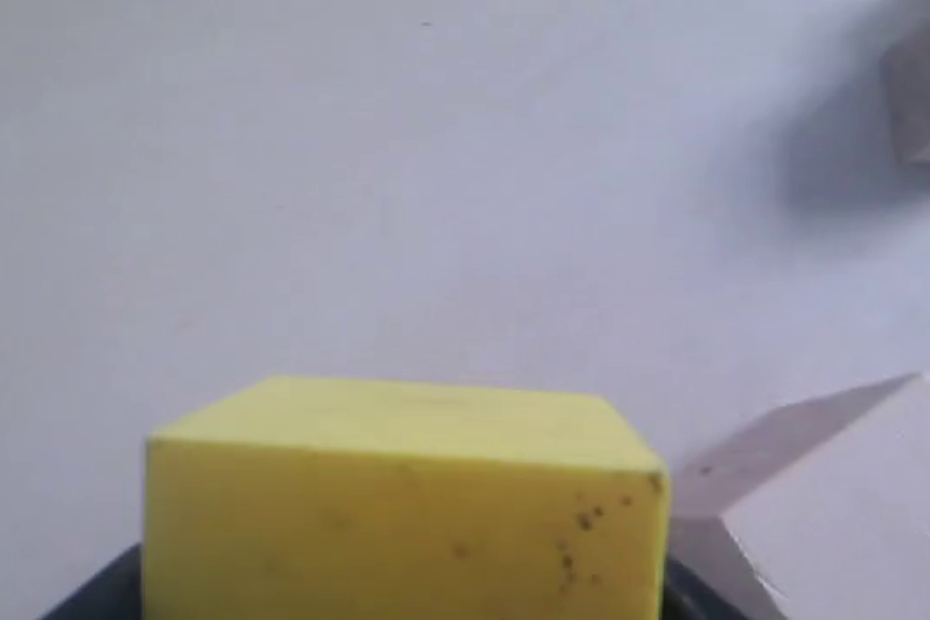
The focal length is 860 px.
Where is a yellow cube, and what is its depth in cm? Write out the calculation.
Location: (400, 577)
Edge pixels: (144, 608), (657, 611)
Span in the image = √((657 - 144)² + (611 - 608)²) = 513 px
True span ≈ 5.4 cm
Depth = focal length × true span / span in the image = 860 × 5.4 / 513 = 9.1 cm
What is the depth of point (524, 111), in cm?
32.9
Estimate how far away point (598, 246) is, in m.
0.32
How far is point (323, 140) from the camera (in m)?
0.32
